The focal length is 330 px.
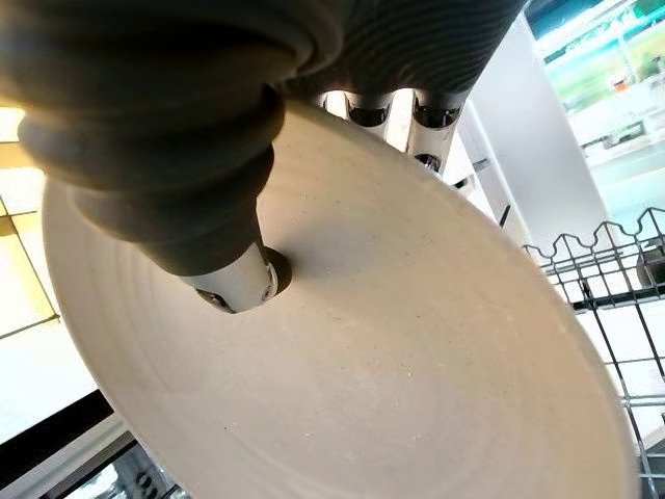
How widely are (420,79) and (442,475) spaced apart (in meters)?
0.144

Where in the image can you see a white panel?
(510, 135)

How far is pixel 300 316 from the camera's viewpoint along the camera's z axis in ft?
0.460

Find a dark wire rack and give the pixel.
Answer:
(623, 312)

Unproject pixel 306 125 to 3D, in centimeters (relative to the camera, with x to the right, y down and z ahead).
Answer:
(-0.3, -3.3, 7.7)

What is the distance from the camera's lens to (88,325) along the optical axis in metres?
0.162

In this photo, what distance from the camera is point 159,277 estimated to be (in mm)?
153

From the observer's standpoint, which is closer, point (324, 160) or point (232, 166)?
point (232, 166)

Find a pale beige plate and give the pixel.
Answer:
(394, 394)

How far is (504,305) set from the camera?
8.2 cm

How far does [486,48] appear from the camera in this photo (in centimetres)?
7.6

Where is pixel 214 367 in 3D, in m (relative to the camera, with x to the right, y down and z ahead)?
(-0.054, 0.054, 0.174)

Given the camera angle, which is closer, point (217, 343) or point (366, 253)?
point (366, 253)

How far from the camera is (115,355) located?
17.2 cm

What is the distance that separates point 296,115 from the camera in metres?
0.076

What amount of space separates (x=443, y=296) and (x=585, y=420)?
0.152 feet

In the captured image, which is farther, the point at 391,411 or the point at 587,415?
the point at 391,411

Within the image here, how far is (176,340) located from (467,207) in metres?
0.154

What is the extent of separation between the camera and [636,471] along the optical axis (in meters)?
0.081

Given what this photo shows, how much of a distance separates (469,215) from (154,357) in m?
0.169
